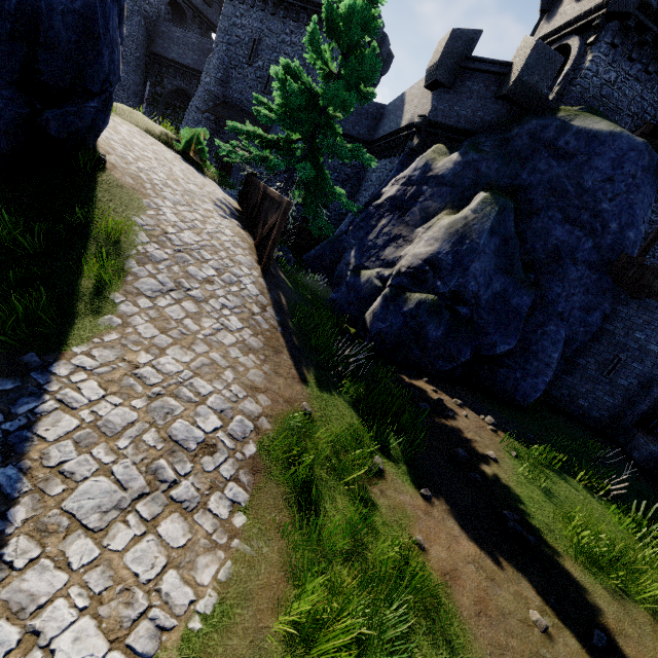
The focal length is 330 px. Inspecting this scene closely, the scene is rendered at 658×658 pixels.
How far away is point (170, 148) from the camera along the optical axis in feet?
47.9

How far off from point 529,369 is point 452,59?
13001 mm

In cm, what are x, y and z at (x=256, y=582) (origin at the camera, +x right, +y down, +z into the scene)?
(-72, 252, 327)

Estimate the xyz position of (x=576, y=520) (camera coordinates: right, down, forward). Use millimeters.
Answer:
(4348, 3372, 5785)

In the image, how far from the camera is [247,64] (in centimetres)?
2586

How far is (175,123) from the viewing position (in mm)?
35469

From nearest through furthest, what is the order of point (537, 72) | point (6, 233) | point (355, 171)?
point (6, 233) < point (537, 72) < point (355, 171)

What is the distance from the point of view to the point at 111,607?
2.67 m

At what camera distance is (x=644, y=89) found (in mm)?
13625

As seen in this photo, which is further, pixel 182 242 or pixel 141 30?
pixel 141 30

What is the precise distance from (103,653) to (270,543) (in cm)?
161

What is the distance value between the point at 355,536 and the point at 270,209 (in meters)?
8.39

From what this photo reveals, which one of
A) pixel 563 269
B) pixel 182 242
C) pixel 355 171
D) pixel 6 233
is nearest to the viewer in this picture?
pixel 6 233

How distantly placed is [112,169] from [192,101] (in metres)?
25.4

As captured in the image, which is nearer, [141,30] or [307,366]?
[307,366]

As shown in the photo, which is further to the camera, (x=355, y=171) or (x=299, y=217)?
(x=299, y=217)

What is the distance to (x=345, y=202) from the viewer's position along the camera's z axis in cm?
1286

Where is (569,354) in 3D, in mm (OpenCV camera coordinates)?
(8716, 915, 11945)

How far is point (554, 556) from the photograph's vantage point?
17.1 ft

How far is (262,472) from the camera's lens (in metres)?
4.34

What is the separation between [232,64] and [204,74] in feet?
8.39

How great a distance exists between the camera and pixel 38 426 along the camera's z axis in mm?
3623

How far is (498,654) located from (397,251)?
1066cm
